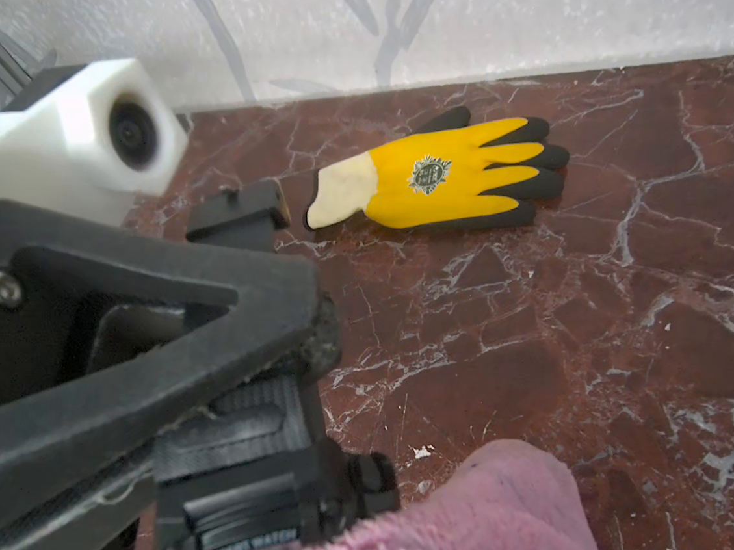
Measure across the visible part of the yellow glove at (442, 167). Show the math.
Actual size ≈ 22.9 cm
Endpoints: (324, 167), (561, 167)
Size in the image = 561 - 324 = 237 px
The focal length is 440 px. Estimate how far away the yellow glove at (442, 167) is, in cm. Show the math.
Distance from the camera = focal length * actual size / size in the image = 440 * 22.9 / 237 = 42.5 cm
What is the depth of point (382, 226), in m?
0.434
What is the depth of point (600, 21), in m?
0.446
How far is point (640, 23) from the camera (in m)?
0.439
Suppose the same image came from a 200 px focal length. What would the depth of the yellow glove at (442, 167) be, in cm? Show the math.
Distance from the camera = focal length * actual size / size in the image = 200 * 22.9 / 237 = 19.3 cm
